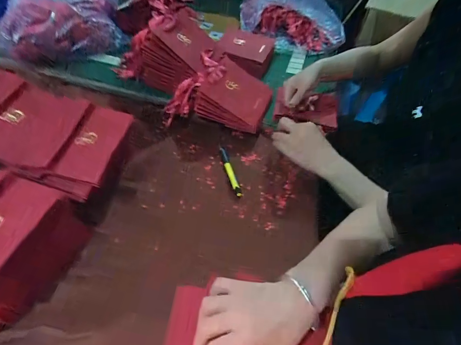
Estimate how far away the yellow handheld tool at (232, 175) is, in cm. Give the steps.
Edges: (219, 147), (240, 197)
Actual size across the line of sight ≈ 10.2 cm
Apparent size = √((240 - 219)² + (197 - 147)²) = 54 px
Focal length ≈ 270 px
Depth = focal length · actual size / apparent size = 270 · 10.2 / 54 = 51.0 cm
